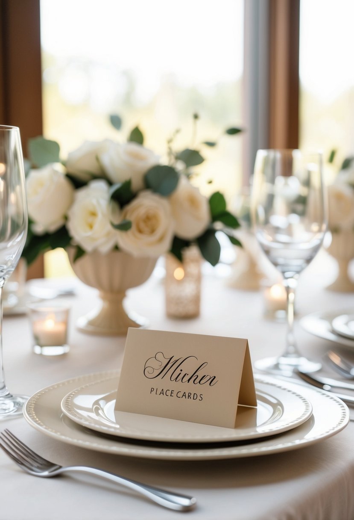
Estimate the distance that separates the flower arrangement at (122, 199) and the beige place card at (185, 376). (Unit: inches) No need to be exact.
15 inches
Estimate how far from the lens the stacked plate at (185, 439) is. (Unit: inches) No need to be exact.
26 inches
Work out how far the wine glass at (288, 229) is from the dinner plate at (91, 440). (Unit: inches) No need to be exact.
16 inches
